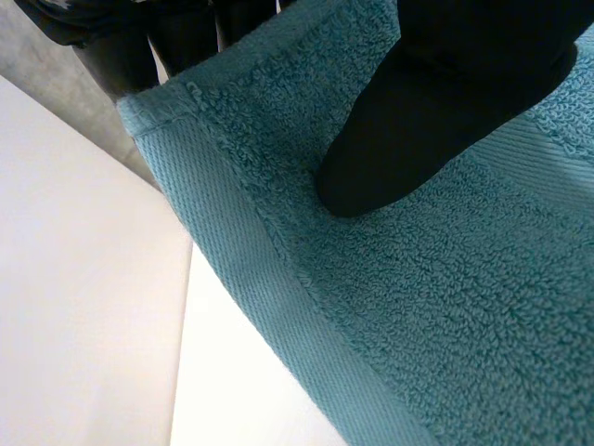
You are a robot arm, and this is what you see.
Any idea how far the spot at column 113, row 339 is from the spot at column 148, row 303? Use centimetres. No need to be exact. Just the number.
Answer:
7
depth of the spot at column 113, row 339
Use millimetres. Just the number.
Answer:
308
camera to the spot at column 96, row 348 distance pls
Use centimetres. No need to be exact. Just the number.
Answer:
29
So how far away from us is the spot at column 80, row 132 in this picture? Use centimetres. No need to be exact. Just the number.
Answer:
54
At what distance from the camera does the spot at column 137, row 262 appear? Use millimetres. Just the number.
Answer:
407
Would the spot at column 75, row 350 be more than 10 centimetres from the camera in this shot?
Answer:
Yes.
